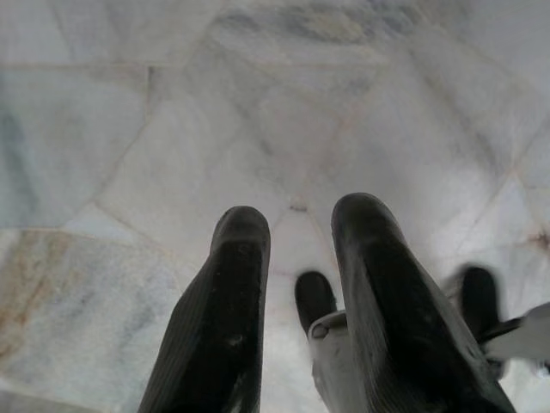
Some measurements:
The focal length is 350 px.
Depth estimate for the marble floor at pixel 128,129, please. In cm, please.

roughly 66.7 cm

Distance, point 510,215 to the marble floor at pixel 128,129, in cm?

roughly 74.8 cm

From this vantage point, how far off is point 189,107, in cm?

roughly 66.6 cm

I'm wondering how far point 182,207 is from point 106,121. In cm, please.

roughly 22.4 cm

